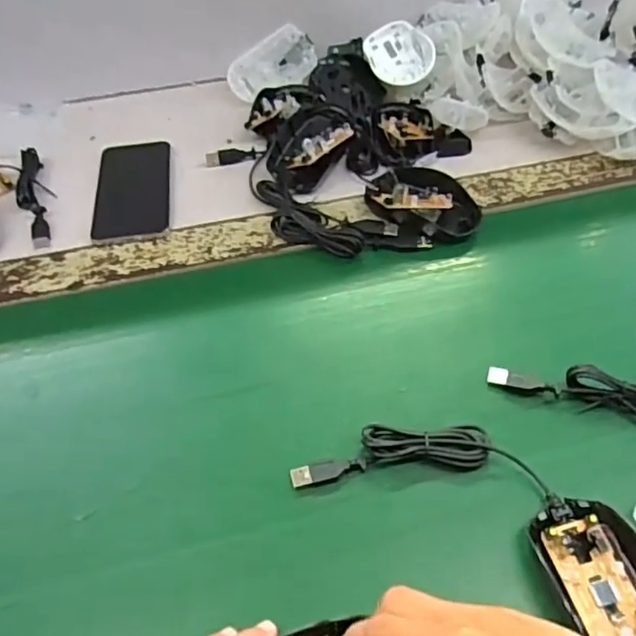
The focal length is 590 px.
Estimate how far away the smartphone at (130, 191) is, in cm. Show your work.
Edges: (130, 145), (130, 237)
Physical span across the view ≈ 8.6 cm
Apparent span = 237 - 145 = 92 px
Distance = focal length · physical span / apparent span = 590 · 8.6 / 92 = 55.2 cm
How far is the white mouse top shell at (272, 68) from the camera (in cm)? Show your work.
Edges: (234, 93), (312, 42)
Physical span across the view ≈ 10.3 cm
Apparent span = √((312 - 234)² + (93 - 42)²) = 93 px
Distance = focal length · physical span / apparent span = 590 · 10.3 / 93 = 65.3 cm
